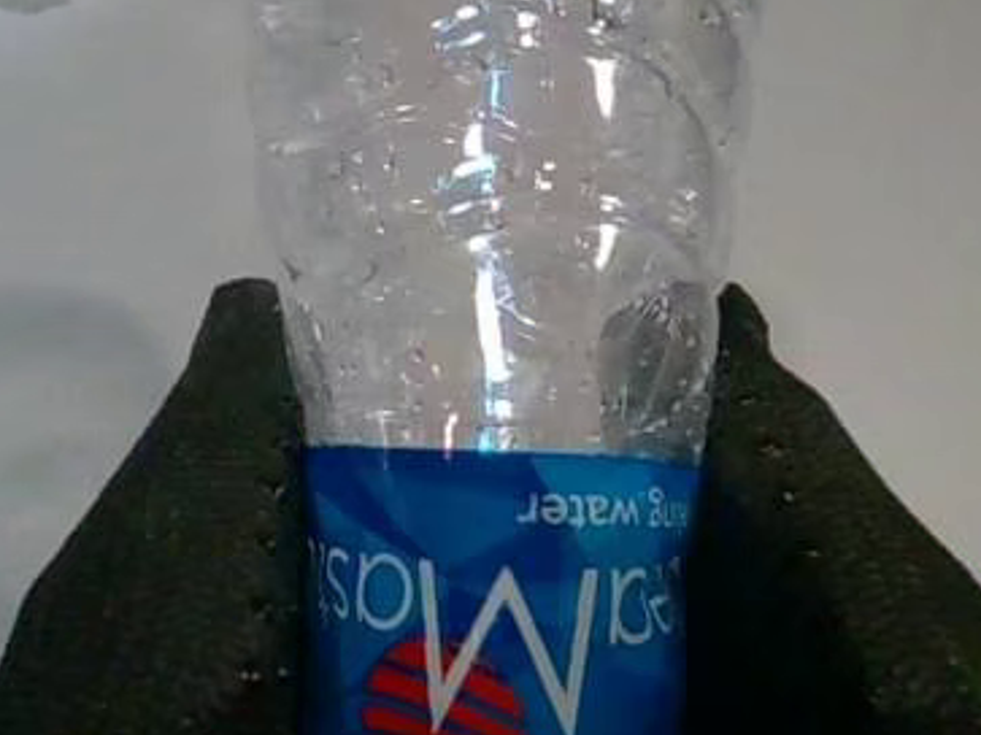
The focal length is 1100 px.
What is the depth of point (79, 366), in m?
0.148
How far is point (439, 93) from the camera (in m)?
0.081
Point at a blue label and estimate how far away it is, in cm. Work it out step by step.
Position in the image: (495, 685)
Endpoints: (308, 661), (681, 668)
Size in the image = sqrt((681 - 308)^2 + (668 - 661)^2) = 373 px
True size ≈ 2.3 cm
Depth = focal length * true size / size in the image = 1100 * 2.3 / 373 = 6.8 cm
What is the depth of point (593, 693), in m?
0.065
